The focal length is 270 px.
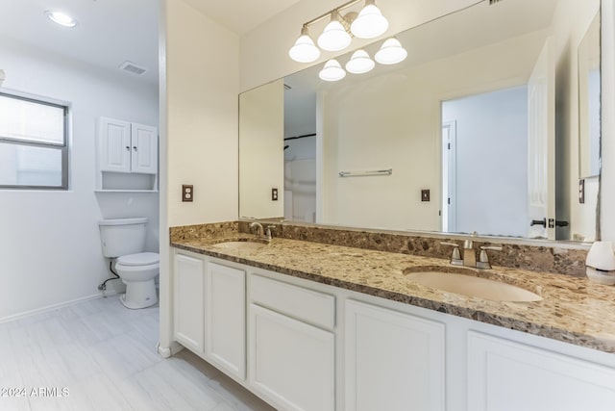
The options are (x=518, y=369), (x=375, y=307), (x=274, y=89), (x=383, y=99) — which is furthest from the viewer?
(x=274, y=89)

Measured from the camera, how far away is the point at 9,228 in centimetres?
227

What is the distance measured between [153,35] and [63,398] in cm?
250

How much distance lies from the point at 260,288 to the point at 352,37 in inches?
58.5

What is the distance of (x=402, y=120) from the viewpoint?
1.50 meters

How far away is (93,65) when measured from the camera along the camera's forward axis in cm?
267

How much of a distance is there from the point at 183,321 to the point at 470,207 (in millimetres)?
1772

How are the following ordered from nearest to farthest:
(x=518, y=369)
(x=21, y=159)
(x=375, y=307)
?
(x=518, y=369) < (x=375, y=307) < (x=21, y=159)

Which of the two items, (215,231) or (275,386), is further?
(215,231)

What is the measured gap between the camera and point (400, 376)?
0.86 metres

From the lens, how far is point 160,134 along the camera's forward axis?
5.88 ft

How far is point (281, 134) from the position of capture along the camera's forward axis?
6.73ft

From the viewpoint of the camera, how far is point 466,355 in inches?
30.1

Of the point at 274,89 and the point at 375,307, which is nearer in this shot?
the point at 375,307

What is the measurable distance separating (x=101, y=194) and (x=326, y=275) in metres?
2.79

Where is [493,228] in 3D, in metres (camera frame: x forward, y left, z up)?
(1.21, -0.83, -0.10)

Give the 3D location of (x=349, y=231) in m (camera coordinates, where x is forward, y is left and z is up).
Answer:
(1.64, -0.25, -0.16)

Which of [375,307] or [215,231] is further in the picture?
[215,231]

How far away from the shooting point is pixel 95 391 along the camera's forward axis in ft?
4.81

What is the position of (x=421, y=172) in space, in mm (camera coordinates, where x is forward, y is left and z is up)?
(1441, -607, 174)

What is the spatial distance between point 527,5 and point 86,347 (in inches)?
124

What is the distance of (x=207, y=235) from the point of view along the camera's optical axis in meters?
1.96

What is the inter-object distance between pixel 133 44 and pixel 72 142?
1088 millimetres
